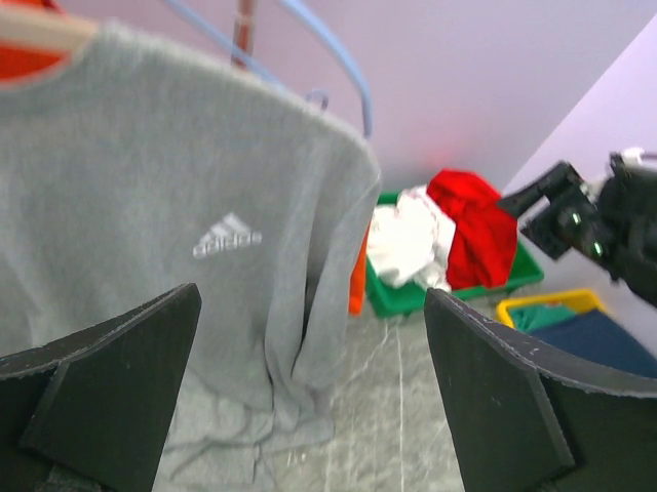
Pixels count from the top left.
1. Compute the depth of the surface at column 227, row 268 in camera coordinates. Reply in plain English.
It's about 33.3 centimeters away.
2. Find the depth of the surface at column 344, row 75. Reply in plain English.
The surface at column 344, row 75 sits about 61.4 centimeters away.
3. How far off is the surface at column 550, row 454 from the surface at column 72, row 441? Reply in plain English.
That's roughly 8.7 centimeters.
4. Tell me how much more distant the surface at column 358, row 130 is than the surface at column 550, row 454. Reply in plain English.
Around 64.0 centimeters, I think.
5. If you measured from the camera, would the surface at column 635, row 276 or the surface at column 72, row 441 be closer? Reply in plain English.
It looks like the surface at column 72, row 441 is nearer.
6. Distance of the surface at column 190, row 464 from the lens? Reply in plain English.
It's roughly 45.9 centimeters from the lens.
